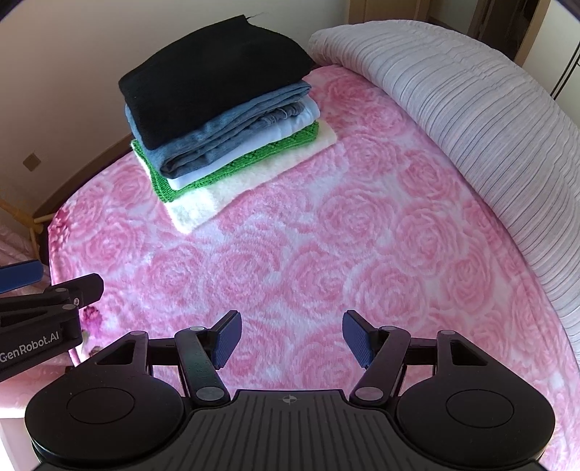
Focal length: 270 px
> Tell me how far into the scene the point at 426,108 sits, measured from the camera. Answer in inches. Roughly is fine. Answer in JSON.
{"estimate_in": 17}
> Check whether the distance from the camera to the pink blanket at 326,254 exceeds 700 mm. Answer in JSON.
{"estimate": false}
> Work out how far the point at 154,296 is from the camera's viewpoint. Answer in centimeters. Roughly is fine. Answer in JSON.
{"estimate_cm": 38}
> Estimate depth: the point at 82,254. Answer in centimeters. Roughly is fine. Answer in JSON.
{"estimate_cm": 40}
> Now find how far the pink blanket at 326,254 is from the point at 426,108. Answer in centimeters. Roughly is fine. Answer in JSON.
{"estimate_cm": 35}
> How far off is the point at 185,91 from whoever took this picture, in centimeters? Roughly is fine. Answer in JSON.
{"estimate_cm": 27}
